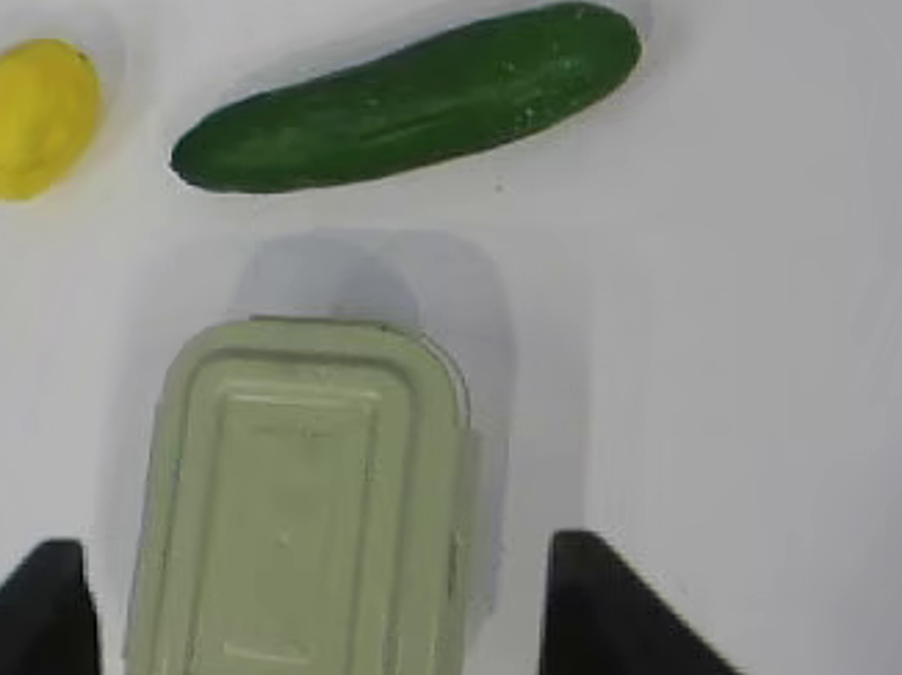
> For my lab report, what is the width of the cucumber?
For the cucumber, the width is 4.2 centimeters.
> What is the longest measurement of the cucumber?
The longest side of the cucumber is approximately 17.3 centimeters.
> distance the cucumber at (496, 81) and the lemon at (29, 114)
The estimated distance from the lemon at (29, 114) to the cucumber at (496, 81) is 18.2 centimeters.
